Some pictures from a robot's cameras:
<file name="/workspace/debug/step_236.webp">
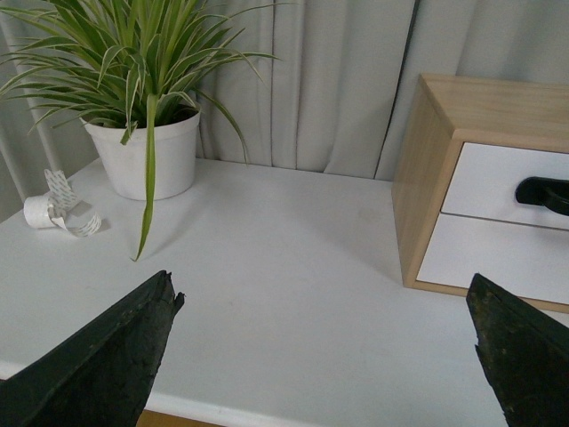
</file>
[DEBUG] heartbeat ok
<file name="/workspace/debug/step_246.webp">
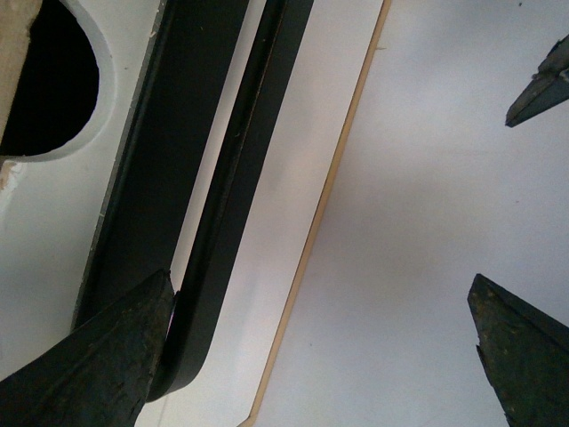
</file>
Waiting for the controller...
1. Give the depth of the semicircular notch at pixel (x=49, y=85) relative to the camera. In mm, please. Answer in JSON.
{"estimate_mm": 80}
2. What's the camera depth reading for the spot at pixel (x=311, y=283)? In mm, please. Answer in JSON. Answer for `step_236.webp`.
{"estimate_mm": 456}
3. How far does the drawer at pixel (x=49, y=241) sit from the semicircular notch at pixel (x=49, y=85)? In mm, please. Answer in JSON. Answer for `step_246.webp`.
{"estimate_mm": 37}
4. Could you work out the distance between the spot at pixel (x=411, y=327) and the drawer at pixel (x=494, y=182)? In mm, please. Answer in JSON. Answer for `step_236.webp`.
{"estimate_mm": 178}
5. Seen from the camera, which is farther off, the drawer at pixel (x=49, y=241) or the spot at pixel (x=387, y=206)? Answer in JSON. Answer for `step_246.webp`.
{"estimate": "spot at pixel (x=387, y=206)"}
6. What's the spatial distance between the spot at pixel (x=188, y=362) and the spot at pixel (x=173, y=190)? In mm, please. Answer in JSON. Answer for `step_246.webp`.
{"estimate_mm": 48}
